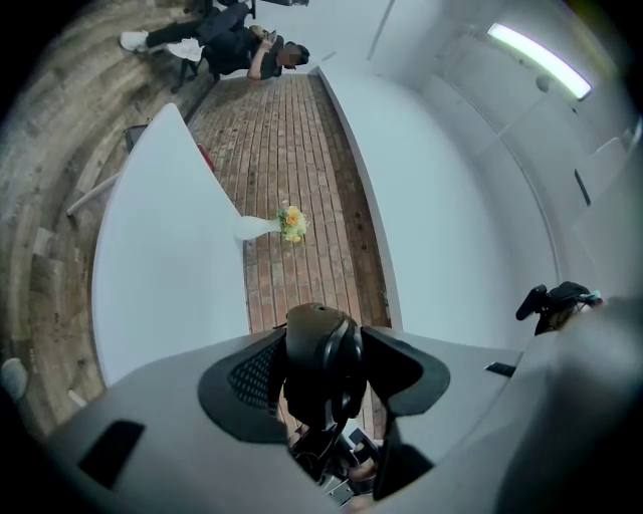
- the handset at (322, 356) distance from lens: 3.2 in
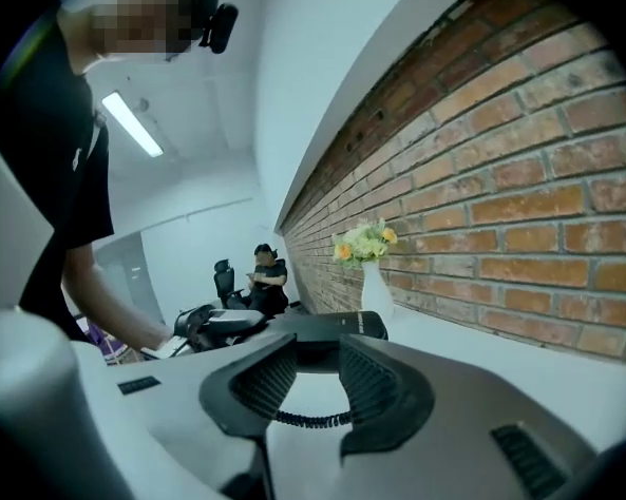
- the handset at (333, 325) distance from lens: 6.0 in
